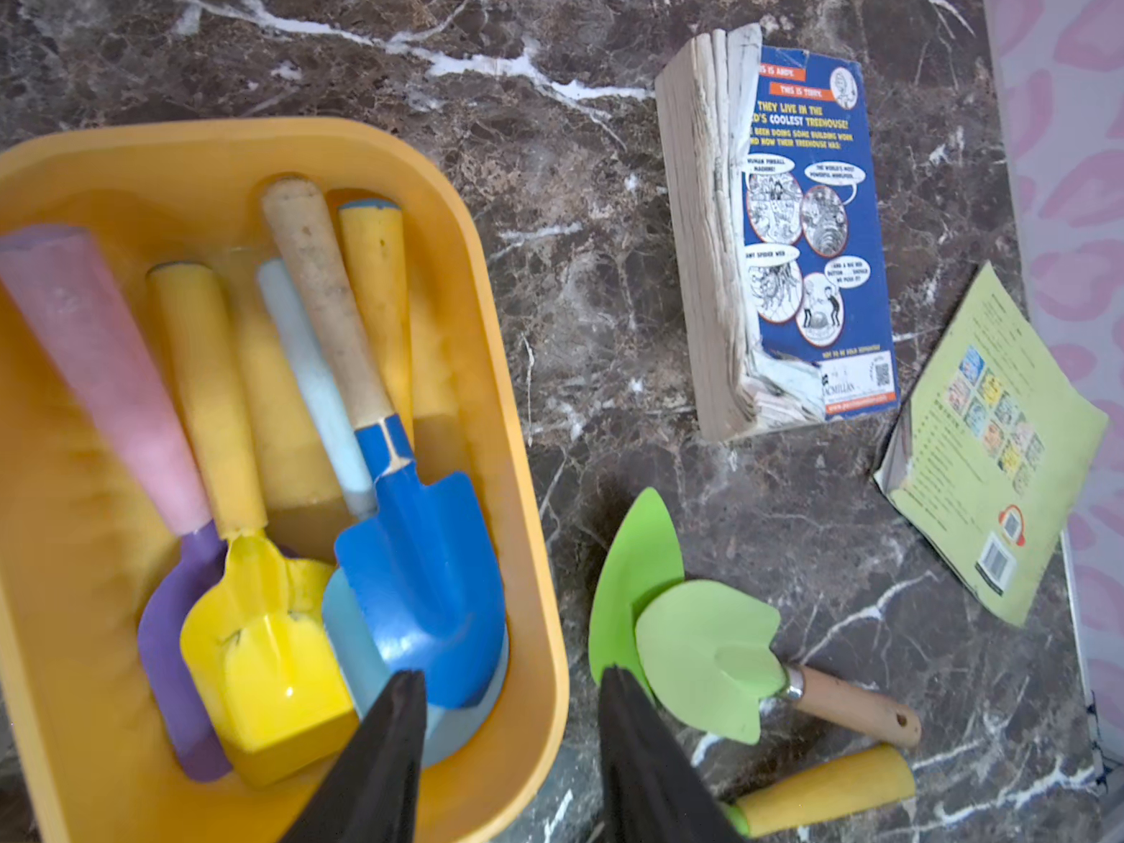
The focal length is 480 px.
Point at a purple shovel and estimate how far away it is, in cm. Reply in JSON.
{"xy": [51, 267], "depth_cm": 14.1}
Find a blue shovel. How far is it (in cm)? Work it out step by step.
Position in the image: (421, 564)
Opposite edges: (290, 178), (466, 706)
Apparent span = √((466 − 290)² + (706 − 178)²) = 557 px
Real span ≈ 20.7 cm
Distance = focal length × real span / apparent span = 480 × 20.7 / 557 = 17.8 cm
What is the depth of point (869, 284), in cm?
29.0
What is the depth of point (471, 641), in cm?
20.7
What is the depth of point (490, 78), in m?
0.247
